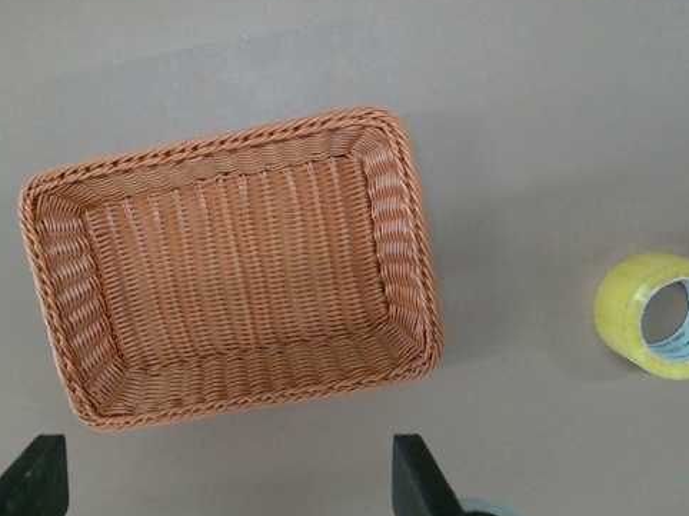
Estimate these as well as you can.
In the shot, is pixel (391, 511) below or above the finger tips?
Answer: below
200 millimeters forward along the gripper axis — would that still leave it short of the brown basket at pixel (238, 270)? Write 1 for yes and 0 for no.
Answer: 1
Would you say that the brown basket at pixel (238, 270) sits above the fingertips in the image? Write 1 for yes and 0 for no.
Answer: 1
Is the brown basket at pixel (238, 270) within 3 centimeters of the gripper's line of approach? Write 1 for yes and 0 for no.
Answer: 1
